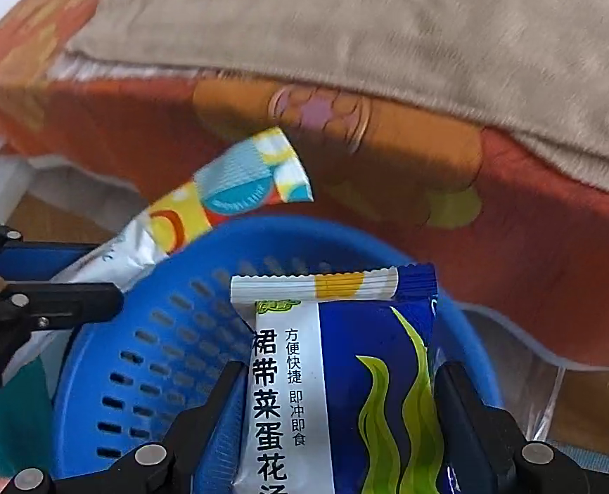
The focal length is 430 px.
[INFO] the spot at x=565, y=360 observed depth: 0.287 m
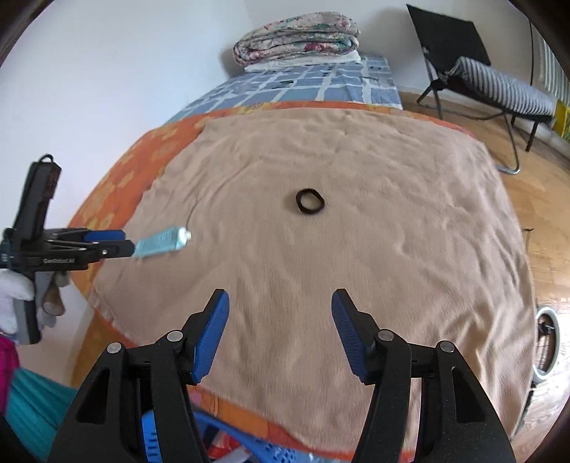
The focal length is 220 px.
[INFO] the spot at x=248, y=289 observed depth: 0.217 m
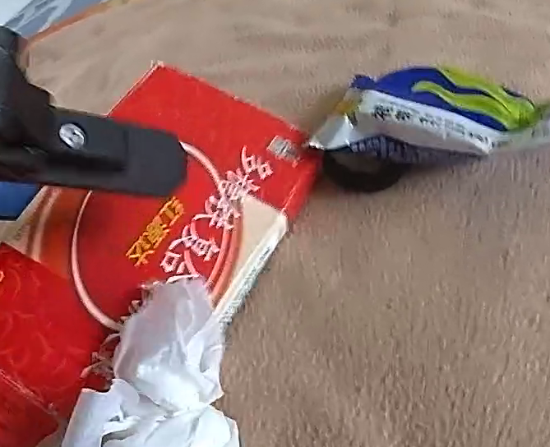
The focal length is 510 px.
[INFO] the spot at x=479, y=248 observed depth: 0.157 m
